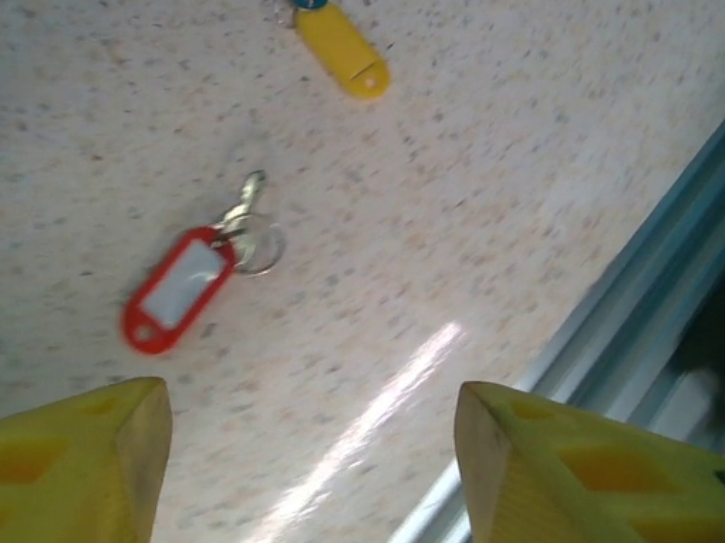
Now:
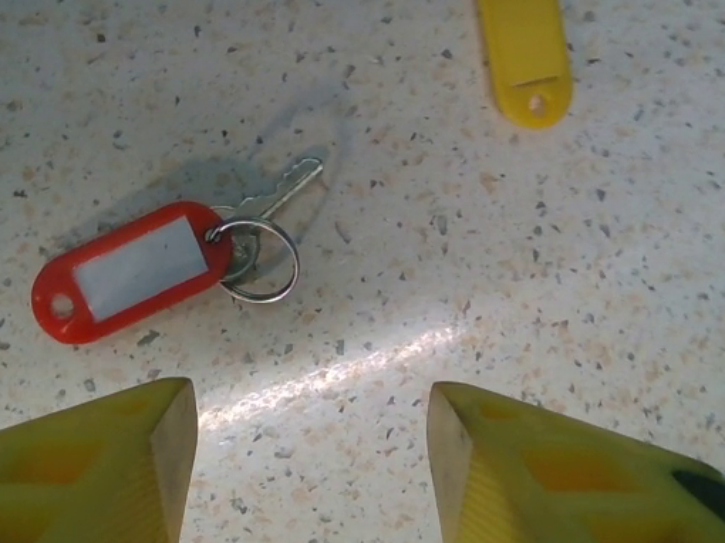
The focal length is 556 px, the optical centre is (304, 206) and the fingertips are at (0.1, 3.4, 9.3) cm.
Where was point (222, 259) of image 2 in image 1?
[229, 255]
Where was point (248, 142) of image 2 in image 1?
[213, 180]
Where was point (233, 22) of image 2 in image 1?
[172, 114]
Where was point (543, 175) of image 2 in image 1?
[399, 120]
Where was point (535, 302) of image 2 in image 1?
[437, 197]
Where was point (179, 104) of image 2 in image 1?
[162, 175]
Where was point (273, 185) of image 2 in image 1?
[240, 197]
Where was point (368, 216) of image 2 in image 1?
[308, 191]
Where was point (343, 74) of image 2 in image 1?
[250, 116]
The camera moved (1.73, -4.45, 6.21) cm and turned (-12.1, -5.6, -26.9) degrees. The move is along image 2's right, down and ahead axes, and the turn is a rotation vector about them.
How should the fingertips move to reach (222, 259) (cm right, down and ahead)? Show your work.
Same point in image 1: (229, 255)
Lens distortion: small
Corrected for the turn = (229, 255) rotated by (12.1, 5.6, 26.9) degrees = (295, 115)
Parallax in y = 115 - 259 = -144 px
Pixels from centre = 115 - 206 = -91 px
Depth = (focal length * move down - pixels from centre * move ahead) / parallax = (556 * (-4.45) - (-91) * 6.21) / (-144) = (-2474.2 - (-565.11)) / (-144) = -1909.09 / (-144) = 13.3 cm
Right of the camera = (x - centre x) * depth / focal length = (222 - 304) * 13.3 / 556 = -2.0 cm
Down from the camera = (y - centre y) * depth / focal length = (259 - 206) * 13.3 / 556 = 1.3 cm
Offset = (right, down, depth) - fingertips = (-2.0, 1.3, 13.3) - (0.1, 3.4, 9.3) = (-2.1, -2.1, 4.0) cm
Between the fingers? no
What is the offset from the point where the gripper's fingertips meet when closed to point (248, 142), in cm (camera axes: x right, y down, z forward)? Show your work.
Same point in image 1: (213, 180)
Lens distortion: small
Corrected for the turn = (213, 180) rotated by (12.1, 5.6, 26.9) degrees = (314, 37)
Parallax in y = 37 - 142 = -105 px
Pixels from centre = 37 - 206 = -169 px
Depth = (focal length * move down - pixels from centre * move ahead) / parallax = (556 * (-4.45) - (-169) * 6.21) / (-105) = (-2474.2 - (-1049.49)) / (-105) = -1424.71 / (-105) = 13.6 cm
Right of the camera = (x - centre x) * depth / focal length = (248 - 304) * 13.6 / 556 = -1.4 cm
Down from the camera = (y - centre y) * depth / focal length = (142 - 206) * 13.6 / 556 = -1.6 cm
Offset = (right, down, depth) - fingertips = (-1.4, -1.6, 13.6) - (0.1, 3.4, 9.3) = (-1.5, -5.0, 4.3) cm
Between the fingers? no
